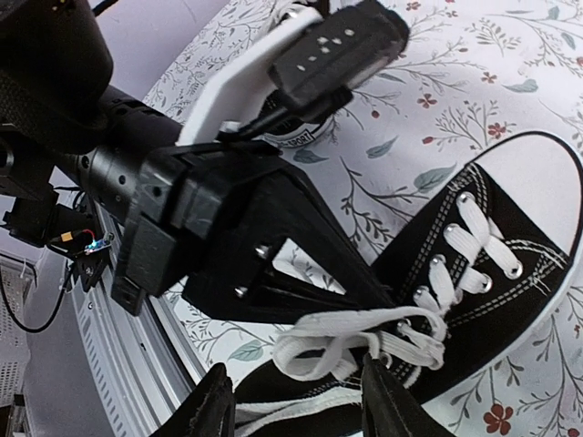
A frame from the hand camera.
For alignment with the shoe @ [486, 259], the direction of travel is right.
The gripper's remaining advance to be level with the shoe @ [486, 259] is 4.3 cm.
